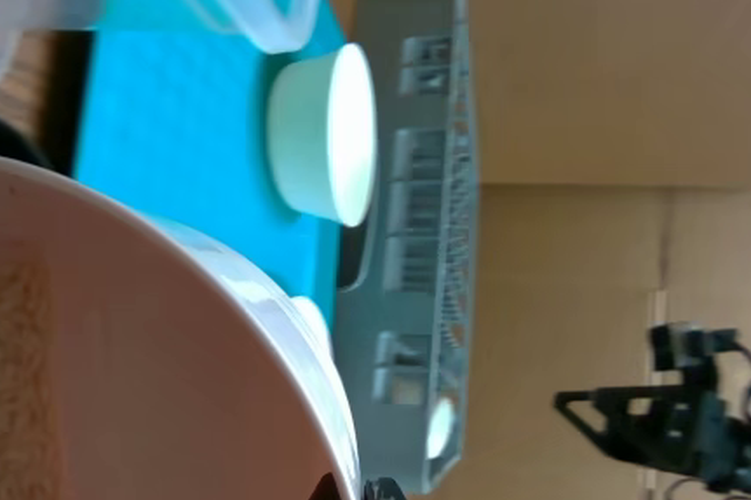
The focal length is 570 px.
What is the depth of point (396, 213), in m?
0.511
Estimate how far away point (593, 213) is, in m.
1.152
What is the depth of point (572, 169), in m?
1.062
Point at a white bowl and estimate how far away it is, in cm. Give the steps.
Pixel: (319, 101)
Edge pixels: (321, 56), (321, 216)
Span in pixels = 216 - 56 = 160 px
Physical span ~ 9.9 cm
Depth = focal length * physical span / span in pixels = 570 * 9.9 / 160 = 35.3 cm
